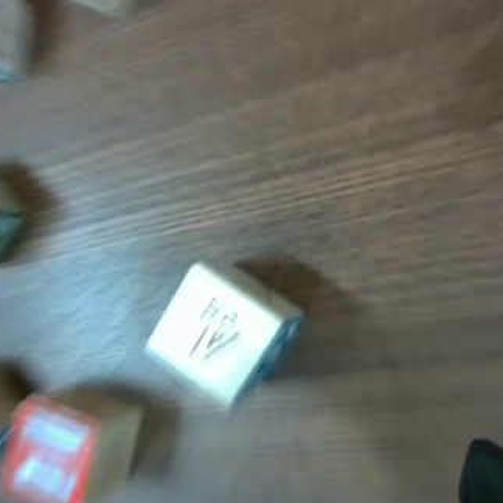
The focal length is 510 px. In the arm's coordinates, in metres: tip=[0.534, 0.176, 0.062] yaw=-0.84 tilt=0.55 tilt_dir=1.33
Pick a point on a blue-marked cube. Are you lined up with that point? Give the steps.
Blue-marked cube: pixel (224, 329)
Spot straight below the gripper: (293, 392)
Gap right in the picture ≈ -0.013 m
Gap up in the picture ≈ 0.022 m
Picture right, in the arm's axes = (cos(yaw), sin(yaw)) = (cos(-0.84), sin(-0.84)) = (0.667, -0.745)
Picture up, in the arm's axes = (-sin(yaw), cos(yaw)) = (0.745, 0.667)
Move = gap right · picture right + gap up · picture up = -0.013 · (0.667, -0.745) + 0.022 · (0.745, 0.667) = (0.008, 0.024) m
Target = tip + move = (0.534, 0.176) + (0.008, 0.024) = (0.542, 0.200) m
Distance to move = √(0.008² + 0.024²) = 0.025 m
Lined up (within 0.02 m)? 0.025 ≥ 0.02, so no
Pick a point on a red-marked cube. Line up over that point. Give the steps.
Red-marked cube: pixel (64, 450)
Spot straight below the gripper: (293, 392)
Gap right in the picture ≈ -0.066 m
Gap up in the picture ≈ -0.017 m
Picture right, in the arm's axes = (cos(yaw), sin(yaw)) = (cos(-0.84), sin(-0.84)) = (0.667, -0.745)
Picture up, in the arm's axes = (-sin(yaw), cos(yaw)) = (0.745, 0.667)
Move = gap right · picture right + gap up · picture up = -0.066 · (0.667, -0.745) + (-0.017) · (0.745, 0.667) = (-0.057, 0.038) m
Target = tip + move = (0.534, 0.176) + (-0.057, 0.038) = (0.477, 0.214) m
Distance to move = √((-0.057)² + 0.038²) = 0.069 m
Lined up already (within 0.02 m)? 0.069 ≥ 0.02, so no
